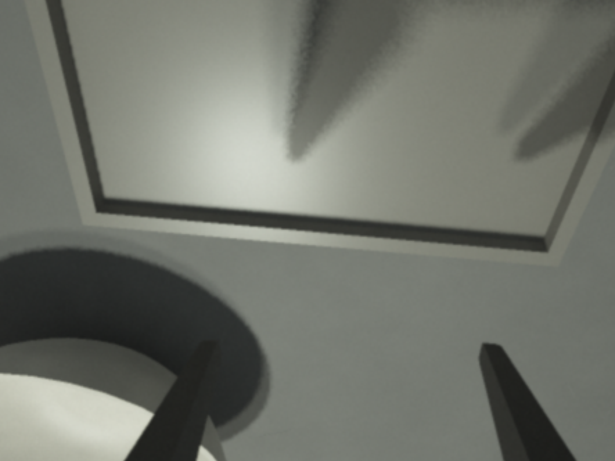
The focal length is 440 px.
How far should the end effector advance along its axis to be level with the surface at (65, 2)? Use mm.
70
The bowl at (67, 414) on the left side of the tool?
Yes
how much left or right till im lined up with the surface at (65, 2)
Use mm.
98 to the left
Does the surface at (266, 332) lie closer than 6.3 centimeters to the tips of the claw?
No
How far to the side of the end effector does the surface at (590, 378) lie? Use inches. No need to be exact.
5 to the right
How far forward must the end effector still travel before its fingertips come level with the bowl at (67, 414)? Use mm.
69
